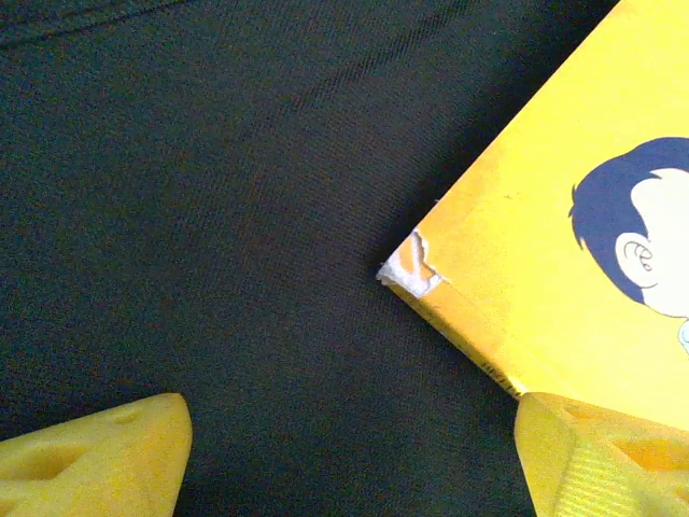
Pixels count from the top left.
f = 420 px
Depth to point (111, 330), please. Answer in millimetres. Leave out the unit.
94

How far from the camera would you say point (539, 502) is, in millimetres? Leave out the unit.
84

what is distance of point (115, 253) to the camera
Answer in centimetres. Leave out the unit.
9.3

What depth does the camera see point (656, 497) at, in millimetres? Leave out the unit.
55

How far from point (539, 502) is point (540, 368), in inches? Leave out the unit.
1.1

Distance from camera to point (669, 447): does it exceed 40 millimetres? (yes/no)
yes

